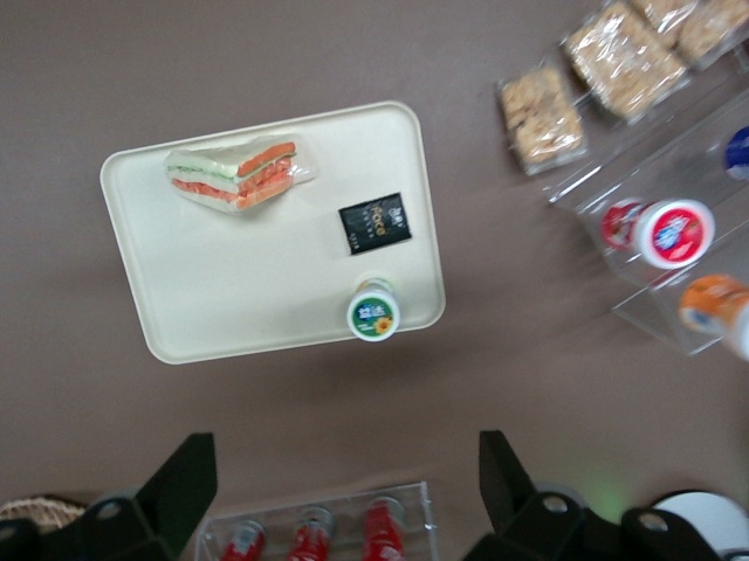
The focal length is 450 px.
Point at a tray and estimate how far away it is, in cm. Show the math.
Pixel: (233, 292)
Opposite edges: (125, 268), (431, 212)
Span in pixels = √((431 − 125)² + (268 − 212)²) = 311 px
Real span ≈ 38.5 cm
Distance = focal length × real span ÷ span in pixels = 450 × 38.5 ÷ 311 = 55.7 cm
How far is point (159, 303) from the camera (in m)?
0.569
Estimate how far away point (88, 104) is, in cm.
52.1
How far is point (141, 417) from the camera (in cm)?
60.5
